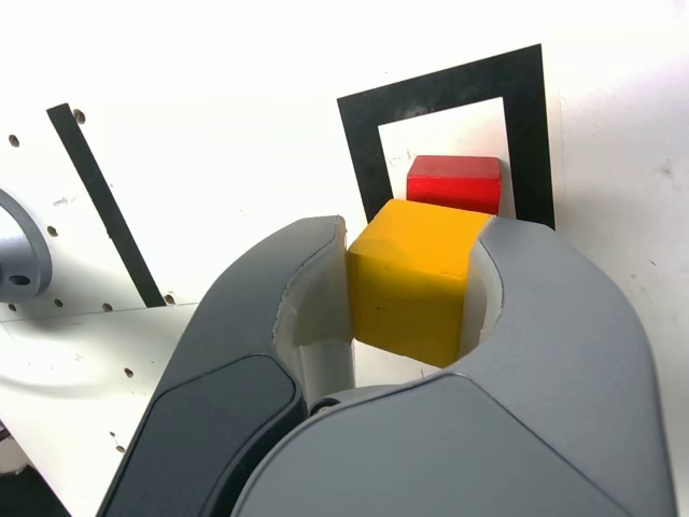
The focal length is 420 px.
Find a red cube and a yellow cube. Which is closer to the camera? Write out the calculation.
Red cube: at (454, 181), depth ≈ 18.1 cm
Yellow cube: at (411, 278), depth ≈ 11.4 cm
Comparison: 11.4 < 18.1
Answer: yellow cube
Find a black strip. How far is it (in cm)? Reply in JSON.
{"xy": [102, 198], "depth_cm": 28.8}
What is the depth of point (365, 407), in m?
0.060
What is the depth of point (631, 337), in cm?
6.7
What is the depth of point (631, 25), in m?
0.173
